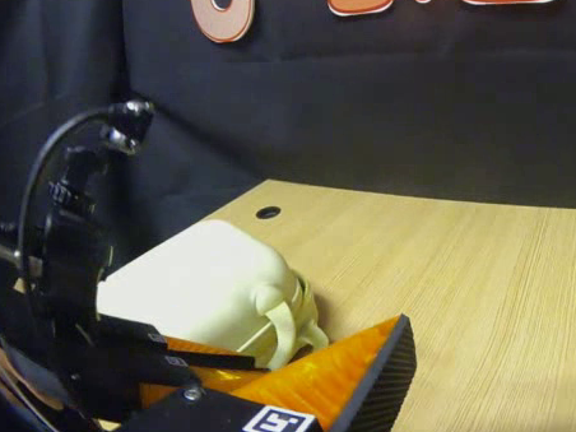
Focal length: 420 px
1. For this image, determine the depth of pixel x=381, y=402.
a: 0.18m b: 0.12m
b
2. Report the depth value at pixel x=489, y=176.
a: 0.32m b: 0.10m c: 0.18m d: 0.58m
d
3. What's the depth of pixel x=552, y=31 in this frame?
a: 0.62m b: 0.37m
b
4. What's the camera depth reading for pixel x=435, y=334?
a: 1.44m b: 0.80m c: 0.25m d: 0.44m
d
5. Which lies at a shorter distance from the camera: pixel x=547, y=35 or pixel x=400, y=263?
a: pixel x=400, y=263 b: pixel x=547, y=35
b
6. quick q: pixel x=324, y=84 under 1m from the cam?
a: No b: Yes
b
